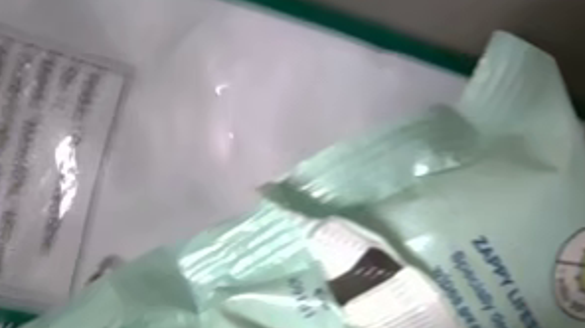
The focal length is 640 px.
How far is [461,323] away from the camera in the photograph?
0.073 meters

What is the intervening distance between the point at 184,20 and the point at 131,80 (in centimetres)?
1.2

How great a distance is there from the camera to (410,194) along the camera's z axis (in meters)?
0.078

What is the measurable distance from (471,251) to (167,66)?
0.181ft

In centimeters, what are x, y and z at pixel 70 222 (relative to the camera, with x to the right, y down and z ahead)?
(-3.2, 0.9, 10.0)

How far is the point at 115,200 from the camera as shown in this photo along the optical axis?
10.1 centimetres

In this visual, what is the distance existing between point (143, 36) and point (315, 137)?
1.17 inches

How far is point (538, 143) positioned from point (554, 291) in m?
0.019

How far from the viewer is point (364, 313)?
0.074m

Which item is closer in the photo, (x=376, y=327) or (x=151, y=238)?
(x=376, y=327)

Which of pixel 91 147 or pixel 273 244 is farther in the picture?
pixel 91 147

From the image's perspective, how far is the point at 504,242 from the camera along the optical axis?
0.075 m

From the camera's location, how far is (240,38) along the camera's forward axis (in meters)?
0.105

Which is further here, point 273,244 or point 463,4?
point 463,4

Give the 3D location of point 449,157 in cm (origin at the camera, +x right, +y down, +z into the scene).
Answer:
(2.0, -0.1, 8.0)

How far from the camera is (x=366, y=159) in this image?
0.083 meters

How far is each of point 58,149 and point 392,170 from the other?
1.99 inches

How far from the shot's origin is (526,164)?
0.078 meters

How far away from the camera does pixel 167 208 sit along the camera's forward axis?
0.101 metres

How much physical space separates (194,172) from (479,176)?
4.5cm

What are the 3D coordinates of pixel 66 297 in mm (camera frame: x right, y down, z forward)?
(-33, 20, 99)
